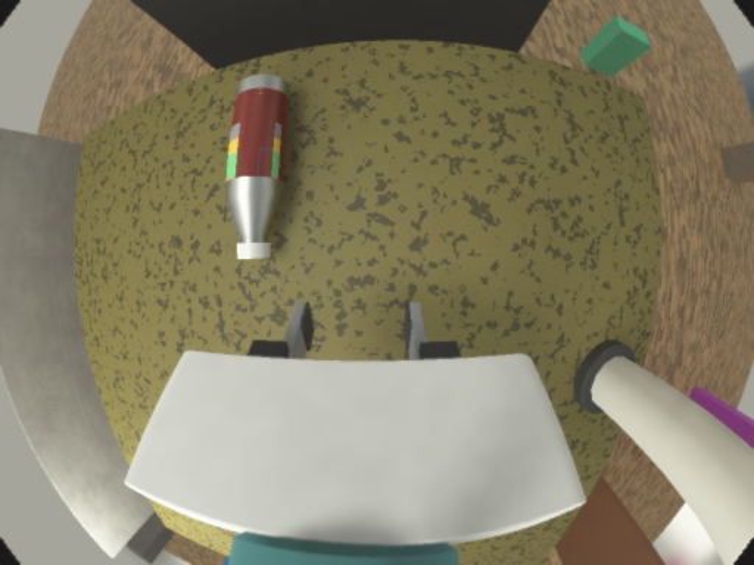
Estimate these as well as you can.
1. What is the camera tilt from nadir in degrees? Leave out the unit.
9
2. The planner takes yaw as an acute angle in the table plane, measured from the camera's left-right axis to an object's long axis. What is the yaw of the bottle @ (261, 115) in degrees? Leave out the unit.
90
